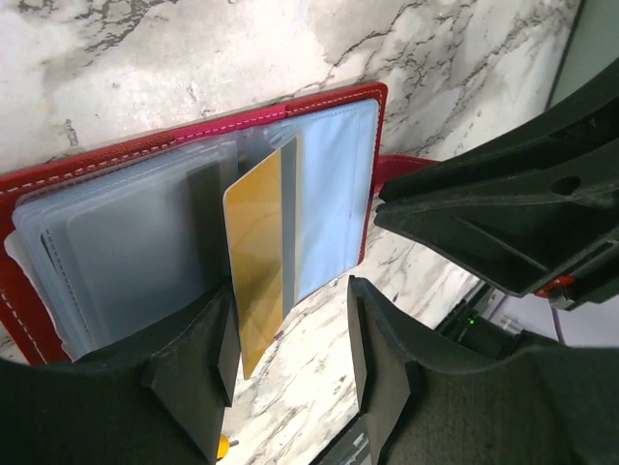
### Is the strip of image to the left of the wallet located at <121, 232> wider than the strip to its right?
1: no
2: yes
1

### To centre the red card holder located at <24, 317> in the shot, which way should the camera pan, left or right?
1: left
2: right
1

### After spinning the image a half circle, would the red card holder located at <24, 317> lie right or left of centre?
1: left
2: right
2

